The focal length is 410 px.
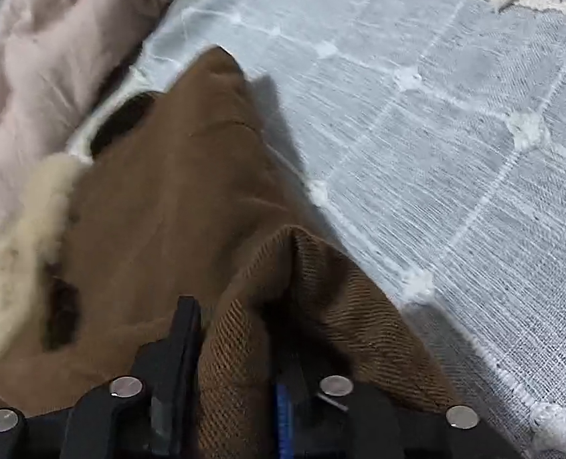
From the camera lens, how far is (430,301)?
0.12 meters

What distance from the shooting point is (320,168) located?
0.602 feet

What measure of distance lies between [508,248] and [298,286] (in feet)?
0.22

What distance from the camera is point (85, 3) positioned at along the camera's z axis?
19.25 inches

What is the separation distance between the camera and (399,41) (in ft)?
0.59

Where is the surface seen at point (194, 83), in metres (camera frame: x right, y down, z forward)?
(-0.050, -0.084, 0.223)

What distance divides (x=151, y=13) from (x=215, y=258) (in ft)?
1.74

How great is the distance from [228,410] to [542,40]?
0.16 metres

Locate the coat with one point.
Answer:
(164, 214)

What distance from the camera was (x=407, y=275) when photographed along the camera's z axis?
0.13 metres

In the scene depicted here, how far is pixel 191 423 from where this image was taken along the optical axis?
0.246 ft

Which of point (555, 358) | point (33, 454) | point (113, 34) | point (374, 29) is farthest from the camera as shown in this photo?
point (113, 34)

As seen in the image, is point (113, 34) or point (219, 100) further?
point (113, 34)

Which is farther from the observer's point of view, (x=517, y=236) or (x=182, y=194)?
(x=182, y=194)

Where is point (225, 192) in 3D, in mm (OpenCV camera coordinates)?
(-23, -15, 168)

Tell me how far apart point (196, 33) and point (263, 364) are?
365 millimetres

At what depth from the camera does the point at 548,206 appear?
4.28 inches

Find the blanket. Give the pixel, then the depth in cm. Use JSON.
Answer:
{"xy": [532, 168], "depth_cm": 11.6}

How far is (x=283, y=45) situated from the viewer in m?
0.25
